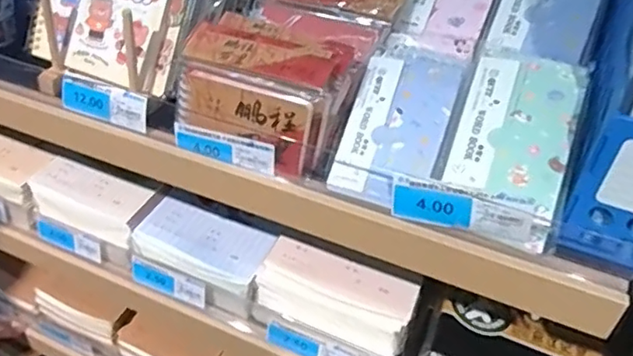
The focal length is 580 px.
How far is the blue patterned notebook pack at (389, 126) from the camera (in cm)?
46.2
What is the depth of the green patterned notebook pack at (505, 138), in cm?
42.2
